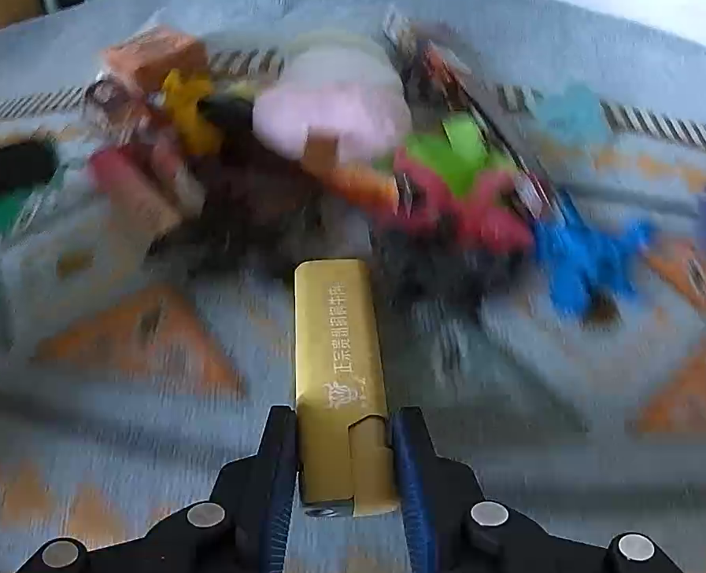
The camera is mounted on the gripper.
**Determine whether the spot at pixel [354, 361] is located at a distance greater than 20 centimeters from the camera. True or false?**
false

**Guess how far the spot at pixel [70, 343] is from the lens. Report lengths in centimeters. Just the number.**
16.3

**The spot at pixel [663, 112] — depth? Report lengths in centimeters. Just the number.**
24.4

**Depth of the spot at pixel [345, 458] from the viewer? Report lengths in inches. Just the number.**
4.4

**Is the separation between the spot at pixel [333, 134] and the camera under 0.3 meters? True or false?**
true

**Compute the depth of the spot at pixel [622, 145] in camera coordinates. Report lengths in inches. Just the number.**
8.6

